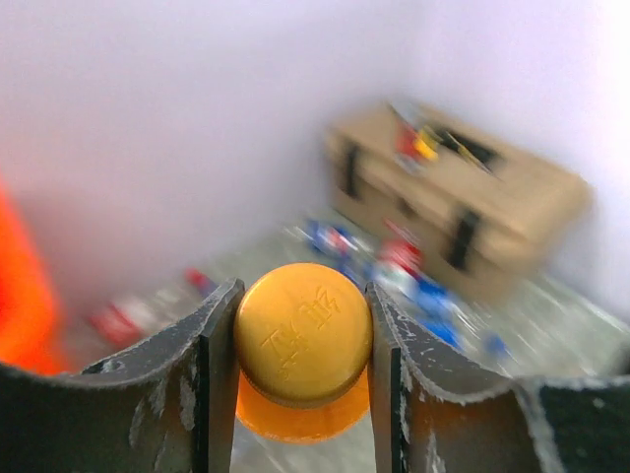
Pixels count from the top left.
Q: The spot at pixel x=177, y=378 is how far from the spot at pixel x=540, y=161? (in cm)
A: About 76.4cm.
Q: The spot at pixel x=6, y=84 is how far from the spot at pixel x=13, y=298? (in cm)
A: About 34.6cm.
Q: The spot at pixel x=324, y=87 is how far from the spot at pixel x=225, y=105? (in cm)
A: About 20.0cm.
Q: the depth at the spot at pixel x=225, y=105? (in cm)
A: About 68.8cm.
Q: Give me the range from the camera to the spot at pixel x=593, y=274. (in cm)
A: About 79.2cm.
Q: What's the camera depth reading for the spot at pixel x=540, y=161? (in cm)
A: About 70.3cm.
